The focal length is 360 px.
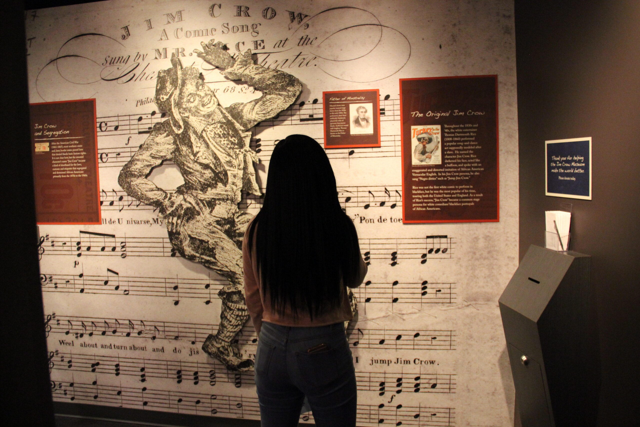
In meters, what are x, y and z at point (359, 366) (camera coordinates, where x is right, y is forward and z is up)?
(0.25, 2.29, -0.98)

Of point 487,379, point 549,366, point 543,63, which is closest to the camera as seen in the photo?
point 549,366

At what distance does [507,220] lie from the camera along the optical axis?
217 centimetres

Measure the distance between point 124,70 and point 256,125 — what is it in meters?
1.02

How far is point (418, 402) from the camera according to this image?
2.26 metres

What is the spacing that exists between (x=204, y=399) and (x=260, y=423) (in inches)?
16.7

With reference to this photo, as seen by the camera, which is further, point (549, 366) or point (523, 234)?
point (523, 234)

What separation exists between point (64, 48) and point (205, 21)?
108cm

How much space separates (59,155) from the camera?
2539 millimetres

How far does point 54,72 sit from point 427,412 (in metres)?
3.41

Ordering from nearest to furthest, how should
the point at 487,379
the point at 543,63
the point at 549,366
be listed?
the point at 549,366
the point at 543,63
the point at 487,379

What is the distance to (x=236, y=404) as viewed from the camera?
2412mm

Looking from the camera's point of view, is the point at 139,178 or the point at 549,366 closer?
the point at 549,366

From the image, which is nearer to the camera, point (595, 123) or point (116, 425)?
point (595, 123)

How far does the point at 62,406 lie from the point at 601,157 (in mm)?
3650

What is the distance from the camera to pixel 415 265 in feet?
7.32

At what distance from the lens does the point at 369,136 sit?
221 cm

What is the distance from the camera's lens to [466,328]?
222cm

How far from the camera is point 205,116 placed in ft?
7.64

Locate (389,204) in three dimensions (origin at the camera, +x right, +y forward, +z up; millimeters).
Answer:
(435, 2229, 56)

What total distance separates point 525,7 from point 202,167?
212cm

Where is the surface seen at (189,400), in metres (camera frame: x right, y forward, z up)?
(-0.90, 2.47, -1.29)

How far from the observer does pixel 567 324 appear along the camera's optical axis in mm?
1483
